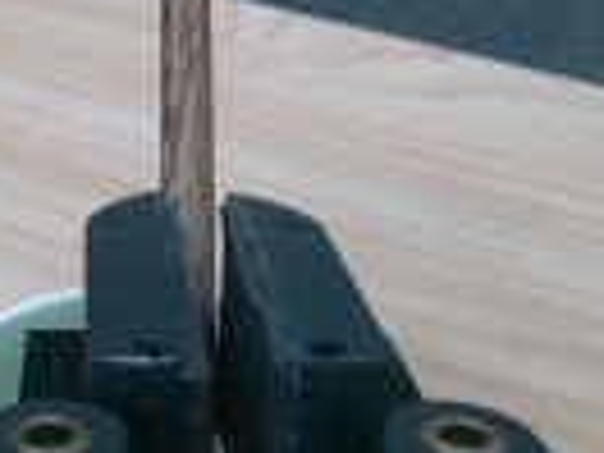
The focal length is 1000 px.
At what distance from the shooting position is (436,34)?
1284mm

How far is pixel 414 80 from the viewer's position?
1.135ft

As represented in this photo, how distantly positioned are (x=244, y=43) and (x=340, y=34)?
0.034 m

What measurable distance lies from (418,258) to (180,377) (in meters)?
0.226

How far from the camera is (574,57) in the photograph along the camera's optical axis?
4.145 feet

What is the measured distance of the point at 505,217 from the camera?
0.310 m

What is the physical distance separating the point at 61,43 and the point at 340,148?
11.2cm

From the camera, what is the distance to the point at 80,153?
0.319m

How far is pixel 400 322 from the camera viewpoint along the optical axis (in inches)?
11.14

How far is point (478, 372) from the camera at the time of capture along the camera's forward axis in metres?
0.275

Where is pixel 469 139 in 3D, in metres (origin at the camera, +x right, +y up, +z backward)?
(0.050, 0.028, -0.329)

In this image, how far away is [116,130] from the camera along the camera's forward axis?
327mm

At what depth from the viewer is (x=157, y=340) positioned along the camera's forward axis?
7.9 centimetres

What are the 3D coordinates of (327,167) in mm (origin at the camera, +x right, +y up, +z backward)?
(6, 19, -319)

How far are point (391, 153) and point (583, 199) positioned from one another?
0.057 metres

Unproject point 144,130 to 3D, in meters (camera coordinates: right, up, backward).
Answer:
(-0.053, 0.032, -0.328)
